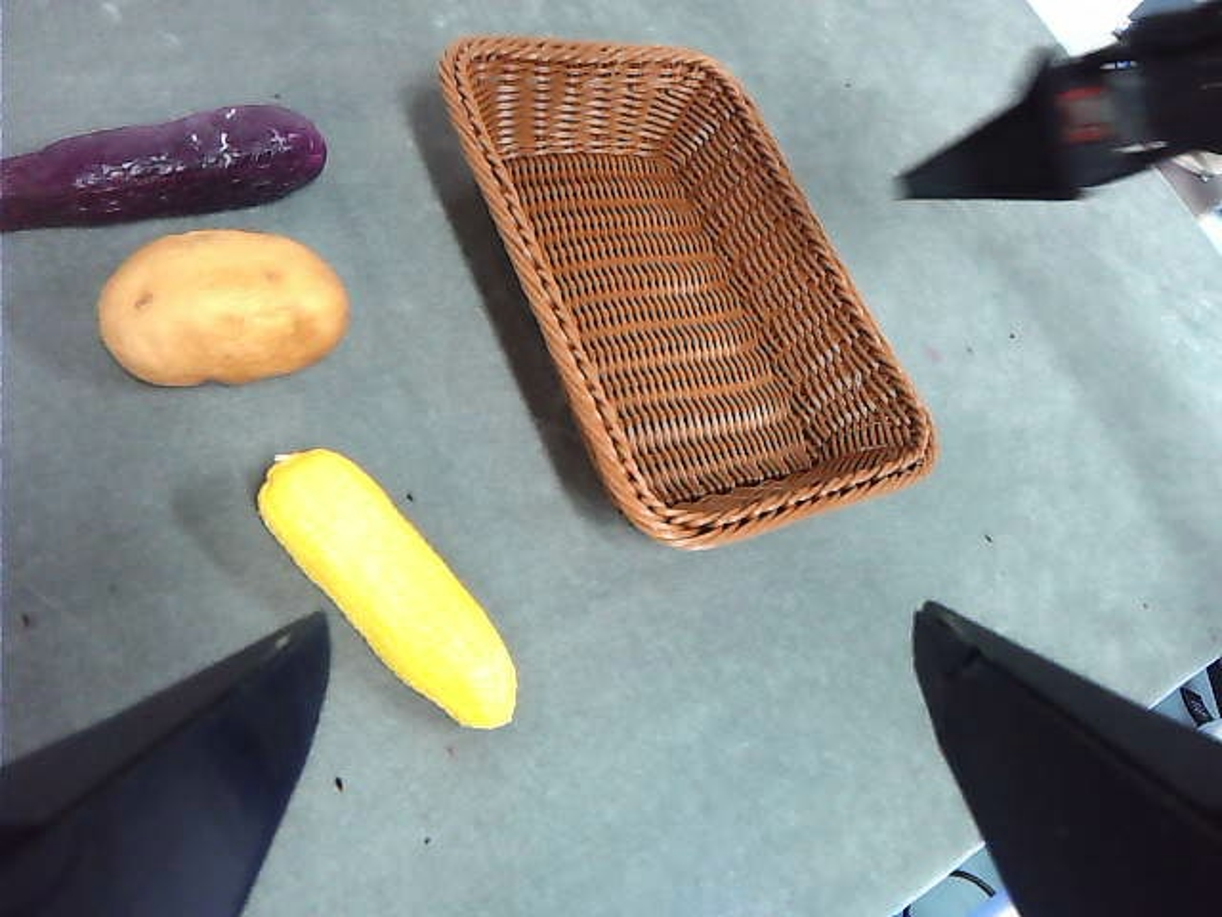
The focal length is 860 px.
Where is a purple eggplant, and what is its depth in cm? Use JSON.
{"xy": [163, 161], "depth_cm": 38.5}
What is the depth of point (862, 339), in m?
0.472
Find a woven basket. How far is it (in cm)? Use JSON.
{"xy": [764, 522], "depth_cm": 38.3}
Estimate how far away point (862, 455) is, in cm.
46.5
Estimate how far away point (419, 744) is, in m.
0.344
